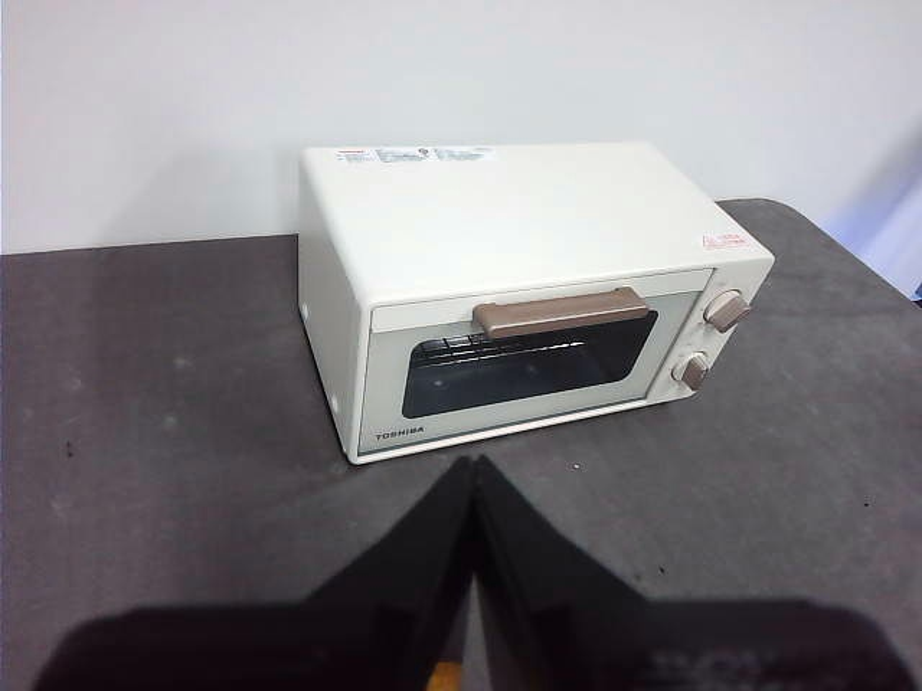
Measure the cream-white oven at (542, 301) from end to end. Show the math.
True size ≈ 41.3 cm
Endpoints: (300, 306), (751, 298)
Size in pixels = √((751 - 300)² + (306 - 298)²) = 451 px
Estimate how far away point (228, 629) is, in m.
0.055
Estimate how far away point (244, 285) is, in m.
0.724
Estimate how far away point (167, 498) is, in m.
0.520
